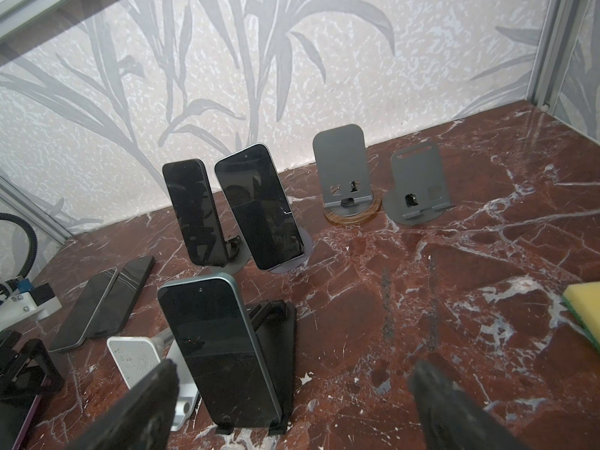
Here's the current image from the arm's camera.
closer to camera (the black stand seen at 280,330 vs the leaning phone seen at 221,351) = the leaning phone
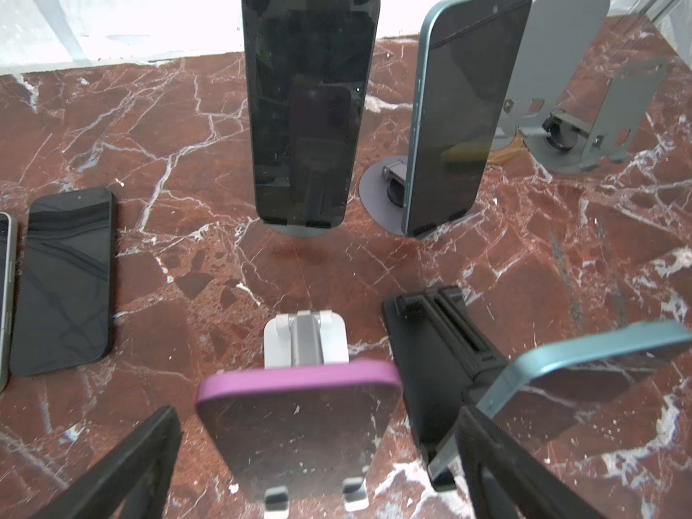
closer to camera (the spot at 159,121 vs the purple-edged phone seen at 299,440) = the purple-edged phone seen at 299,440
